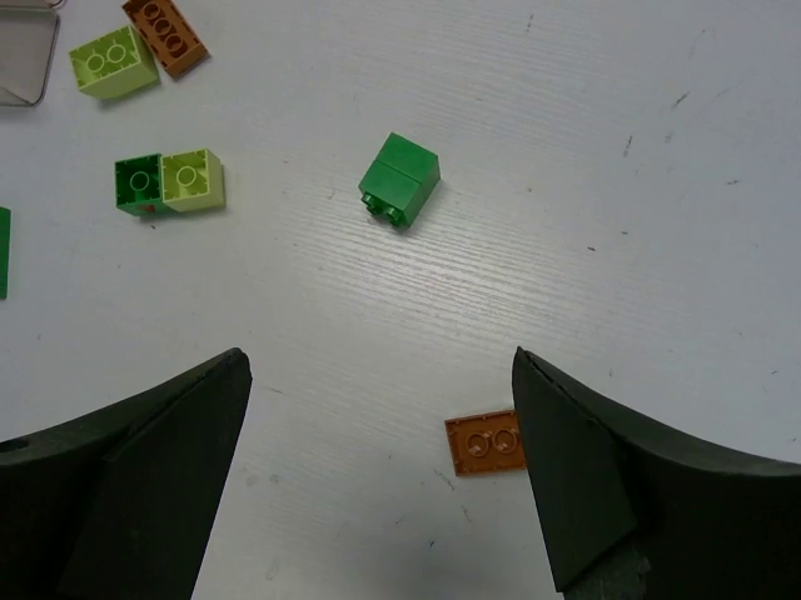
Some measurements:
nearer of the orange lego seen at x=484, y=440 and the small green brick seen at x=113, y=65 = The orange lego.
width across the small green brick seen at x=113, y=65 = 0.052 m.
